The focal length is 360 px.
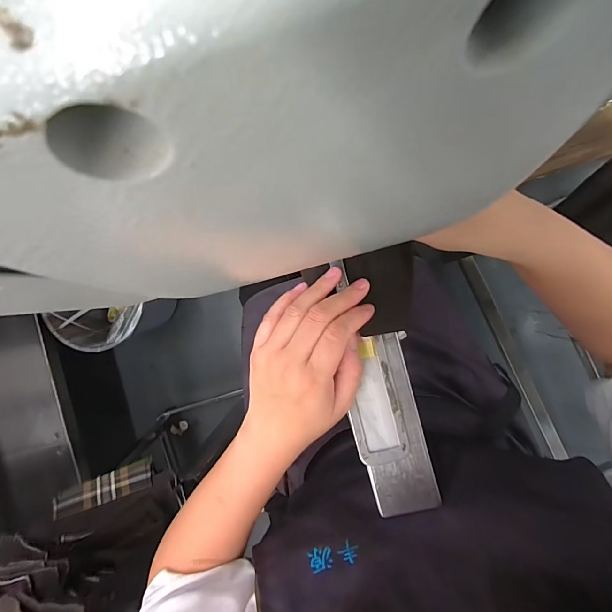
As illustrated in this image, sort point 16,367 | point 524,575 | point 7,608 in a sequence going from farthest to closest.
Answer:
point 16,367, point 7,608, point 524,575

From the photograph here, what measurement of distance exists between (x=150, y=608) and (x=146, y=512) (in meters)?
0.245

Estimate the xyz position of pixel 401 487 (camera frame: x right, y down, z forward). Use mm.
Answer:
(77, 145, 290)

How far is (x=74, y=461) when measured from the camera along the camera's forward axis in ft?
2.936

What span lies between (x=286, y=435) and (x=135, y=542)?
383 mm

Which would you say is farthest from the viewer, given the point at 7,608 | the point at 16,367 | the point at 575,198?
the point at 16,367

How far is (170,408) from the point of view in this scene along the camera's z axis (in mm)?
1123

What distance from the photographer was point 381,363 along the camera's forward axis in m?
0.286

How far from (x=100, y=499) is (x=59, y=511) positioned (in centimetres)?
7.7

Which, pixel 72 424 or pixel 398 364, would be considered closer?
pixel 398 364

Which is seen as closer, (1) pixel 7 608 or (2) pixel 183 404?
(1) pixel 7 608

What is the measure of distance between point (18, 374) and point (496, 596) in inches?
40.96

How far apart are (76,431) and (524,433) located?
985 millimetres

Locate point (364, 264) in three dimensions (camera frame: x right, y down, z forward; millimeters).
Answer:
(45, -32, 282)

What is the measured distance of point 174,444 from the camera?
1.110m

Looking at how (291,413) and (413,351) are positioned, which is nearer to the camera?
(291,413)

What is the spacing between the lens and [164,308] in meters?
1.117

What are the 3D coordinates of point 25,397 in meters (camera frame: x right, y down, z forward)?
(-0.684, 0.223, 0.887)

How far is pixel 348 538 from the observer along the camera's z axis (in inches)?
11.01

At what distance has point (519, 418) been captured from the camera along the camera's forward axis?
0.468m

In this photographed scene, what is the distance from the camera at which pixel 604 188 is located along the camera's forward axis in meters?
0.559

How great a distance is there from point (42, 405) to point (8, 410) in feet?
0.281

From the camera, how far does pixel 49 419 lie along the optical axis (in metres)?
0.895
